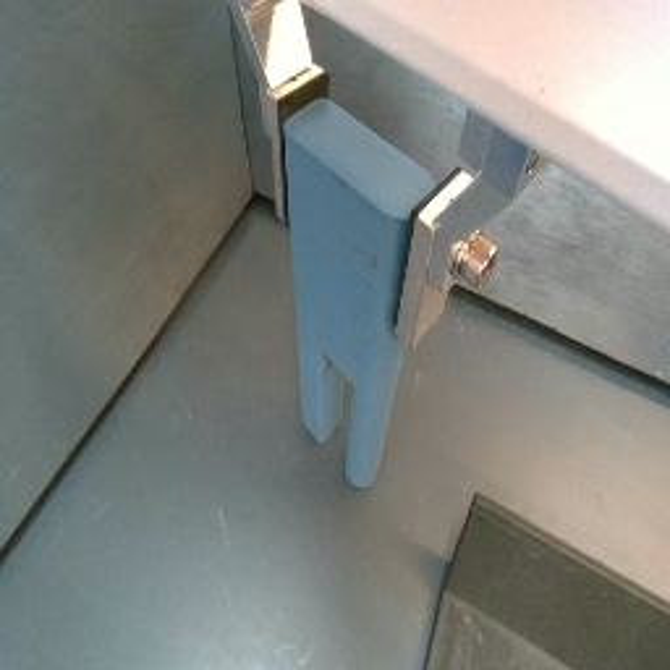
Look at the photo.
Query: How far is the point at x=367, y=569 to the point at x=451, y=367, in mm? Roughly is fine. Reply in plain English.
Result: My estimate is 113 mm.
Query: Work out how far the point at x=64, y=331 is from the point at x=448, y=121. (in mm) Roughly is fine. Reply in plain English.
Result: Just about 263 mm.
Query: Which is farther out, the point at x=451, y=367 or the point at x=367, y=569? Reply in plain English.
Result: The point at x=451, y=367, by depth.
